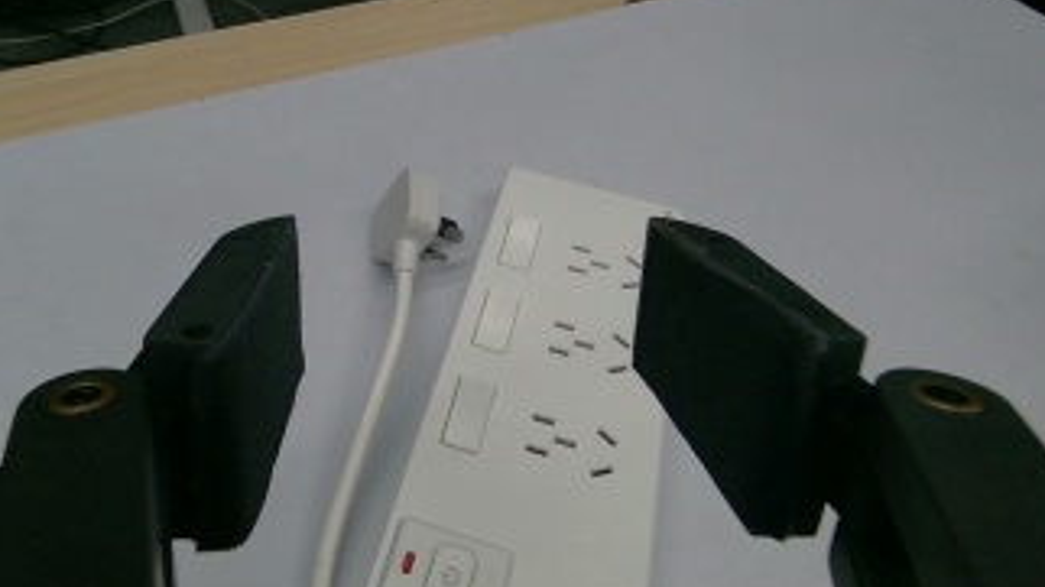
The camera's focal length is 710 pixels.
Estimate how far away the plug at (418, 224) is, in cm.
31.2
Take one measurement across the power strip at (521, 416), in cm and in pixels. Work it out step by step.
Physical size ≈ 8.6 cm
Endpoints: (427, 408), (660, 429)
Size in pixels = √((660 − 427)² + (429 − 408)²) = 234 px
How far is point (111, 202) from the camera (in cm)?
34.3
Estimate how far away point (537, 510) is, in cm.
23.6
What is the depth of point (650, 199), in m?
0.370
